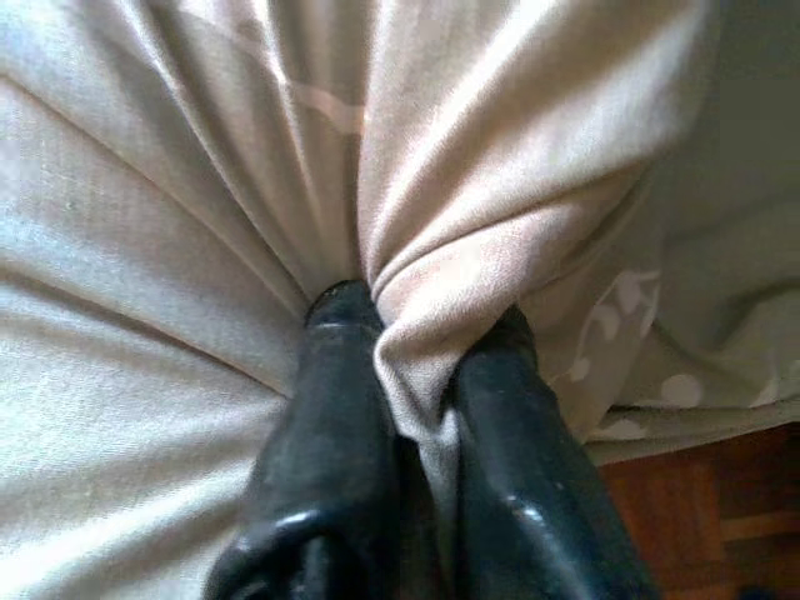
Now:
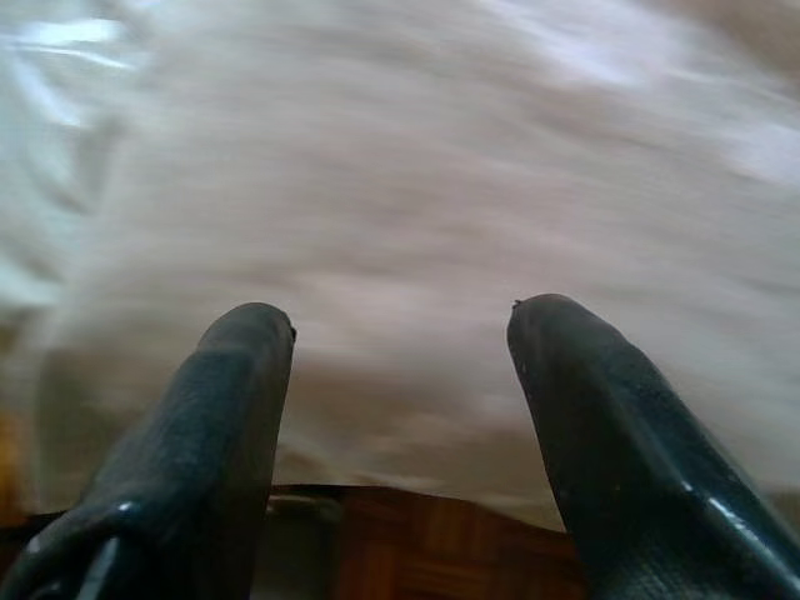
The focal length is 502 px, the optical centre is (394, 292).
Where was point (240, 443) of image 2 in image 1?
on the gripper
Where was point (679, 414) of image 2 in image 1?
on the gripper
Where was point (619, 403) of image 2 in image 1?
on the gripper
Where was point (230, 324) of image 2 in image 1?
on the gripper
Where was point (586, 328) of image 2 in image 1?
on the gripper
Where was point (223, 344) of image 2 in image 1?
on the gripper
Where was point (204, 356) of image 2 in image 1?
on the gripper
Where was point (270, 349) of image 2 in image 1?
on the gripper
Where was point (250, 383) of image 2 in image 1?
on the gripper
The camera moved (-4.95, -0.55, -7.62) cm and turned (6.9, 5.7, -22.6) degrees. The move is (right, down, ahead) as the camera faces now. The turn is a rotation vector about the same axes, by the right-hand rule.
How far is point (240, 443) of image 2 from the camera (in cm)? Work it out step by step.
Same point in image 1: it moves with the camera, so can't triangulate
Depth by eye: about 6.2 cm
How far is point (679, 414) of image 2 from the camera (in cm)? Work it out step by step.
Same point in image 1: it moves with the camera, so can't triangulate
Depth by eye: about 6.0 cm
